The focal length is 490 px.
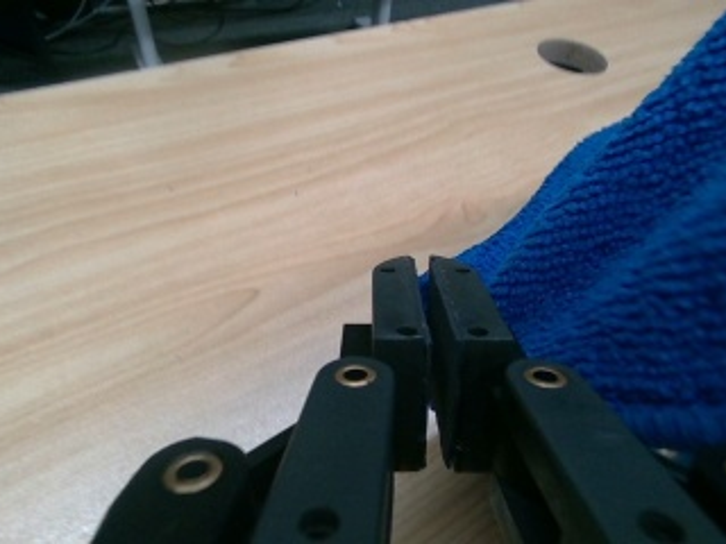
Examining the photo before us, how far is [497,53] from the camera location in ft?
1.095

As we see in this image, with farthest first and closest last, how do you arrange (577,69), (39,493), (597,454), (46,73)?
(46,73) > (577,69) > (39,493) > (597,454)

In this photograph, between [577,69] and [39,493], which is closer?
[39,493]

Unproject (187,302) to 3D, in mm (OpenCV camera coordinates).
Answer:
(-66, 11, 185)

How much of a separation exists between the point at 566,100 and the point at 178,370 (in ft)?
0.891

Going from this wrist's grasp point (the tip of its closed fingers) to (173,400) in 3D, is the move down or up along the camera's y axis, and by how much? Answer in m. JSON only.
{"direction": "down", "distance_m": 0.034}

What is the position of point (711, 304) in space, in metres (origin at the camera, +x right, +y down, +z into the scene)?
(0.056, 0.005, 0.077)

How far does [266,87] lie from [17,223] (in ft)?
0.478

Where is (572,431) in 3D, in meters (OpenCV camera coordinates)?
(0.025, 0.019, 0.058)

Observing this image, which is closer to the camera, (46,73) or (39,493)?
(39,493)

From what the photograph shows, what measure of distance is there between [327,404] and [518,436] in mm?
26

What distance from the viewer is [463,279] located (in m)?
0.095

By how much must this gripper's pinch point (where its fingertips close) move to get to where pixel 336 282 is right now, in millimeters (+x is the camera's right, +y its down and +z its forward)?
(-22, -3, 84)

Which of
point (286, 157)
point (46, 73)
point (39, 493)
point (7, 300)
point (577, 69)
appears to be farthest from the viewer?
point (46, 73)

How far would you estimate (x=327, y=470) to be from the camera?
0.054 meters

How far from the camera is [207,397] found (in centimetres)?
16.2

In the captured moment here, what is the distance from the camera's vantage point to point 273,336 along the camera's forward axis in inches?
7.03

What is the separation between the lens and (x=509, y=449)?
72 mm

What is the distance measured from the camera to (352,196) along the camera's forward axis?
0.230 m

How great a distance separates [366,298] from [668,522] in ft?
0.494

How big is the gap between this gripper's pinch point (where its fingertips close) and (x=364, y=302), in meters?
0.079

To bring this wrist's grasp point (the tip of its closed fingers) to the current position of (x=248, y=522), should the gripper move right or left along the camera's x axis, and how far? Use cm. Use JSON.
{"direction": "left", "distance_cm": 2.5}

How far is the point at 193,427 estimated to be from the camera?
155 millimetres

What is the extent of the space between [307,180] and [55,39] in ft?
5.429

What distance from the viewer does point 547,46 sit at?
34.8cm

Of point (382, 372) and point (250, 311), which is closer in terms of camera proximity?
point (382, 372)
